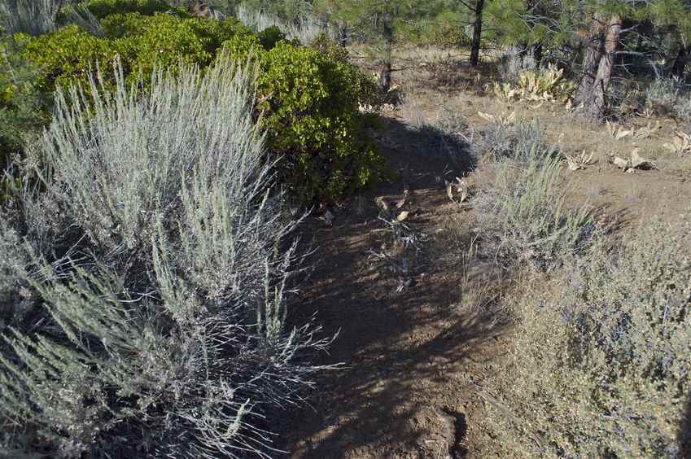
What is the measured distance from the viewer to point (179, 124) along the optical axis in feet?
10.0

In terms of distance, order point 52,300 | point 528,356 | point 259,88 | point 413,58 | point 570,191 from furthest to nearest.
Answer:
point 413,58, point 570,191, point 259,88, point 528,356, point 52,300

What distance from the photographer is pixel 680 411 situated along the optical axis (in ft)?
6.27

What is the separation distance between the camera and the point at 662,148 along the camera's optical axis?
636cm

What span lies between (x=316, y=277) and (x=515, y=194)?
1780 millimetres

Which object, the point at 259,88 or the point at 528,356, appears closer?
the point at 528,356

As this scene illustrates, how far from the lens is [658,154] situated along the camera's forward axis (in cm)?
611

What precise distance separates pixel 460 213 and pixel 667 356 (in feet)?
7.78

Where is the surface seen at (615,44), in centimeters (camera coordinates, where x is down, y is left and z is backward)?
(-275, -402, -734)

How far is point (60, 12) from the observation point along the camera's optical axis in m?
7.05

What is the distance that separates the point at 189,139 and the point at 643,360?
284 cm

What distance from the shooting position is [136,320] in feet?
7.55

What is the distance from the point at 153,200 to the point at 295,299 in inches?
41.9

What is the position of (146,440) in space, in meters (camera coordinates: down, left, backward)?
(0.87, 0.81, -2.02)

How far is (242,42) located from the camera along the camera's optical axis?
4.85 m

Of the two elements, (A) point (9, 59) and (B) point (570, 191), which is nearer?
(A) point (9, 59)

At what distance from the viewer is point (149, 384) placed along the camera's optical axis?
2.08 m

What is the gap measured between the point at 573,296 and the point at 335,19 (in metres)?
7.54

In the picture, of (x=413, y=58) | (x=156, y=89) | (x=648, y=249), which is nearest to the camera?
(x=648, y=249)

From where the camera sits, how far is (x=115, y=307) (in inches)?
85.3

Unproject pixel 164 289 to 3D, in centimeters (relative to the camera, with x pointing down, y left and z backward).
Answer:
(26, 79, -216)

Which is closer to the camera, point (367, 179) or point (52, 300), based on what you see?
point (52, 300)

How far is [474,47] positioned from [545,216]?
22.8ft
